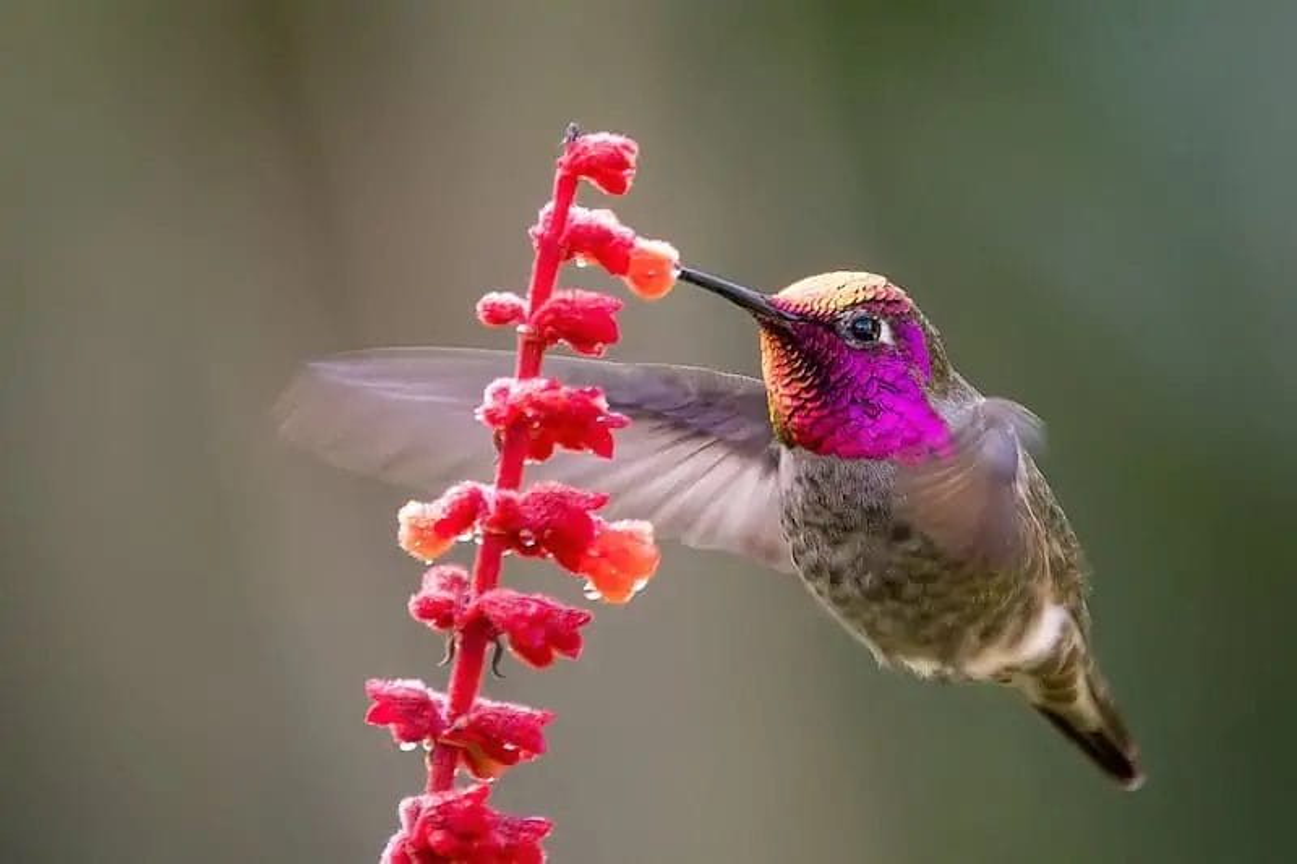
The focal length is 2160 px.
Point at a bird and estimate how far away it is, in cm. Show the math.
Position in the image: (795, 480)
Edge pixels: (308, 363), (1087, 577)
Span in pixels = √((1087 − 308)² + (577 − 363)²) = 808 px
Actual span ≈ 11.0 cm
Depth = focal length × actual span ÷ span in pixels = 2160 × 11.0 ÷ 808 = 29.4 cm
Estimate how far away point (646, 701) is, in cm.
41.2
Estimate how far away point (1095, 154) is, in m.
0.434
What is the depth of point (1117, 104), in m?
0.432
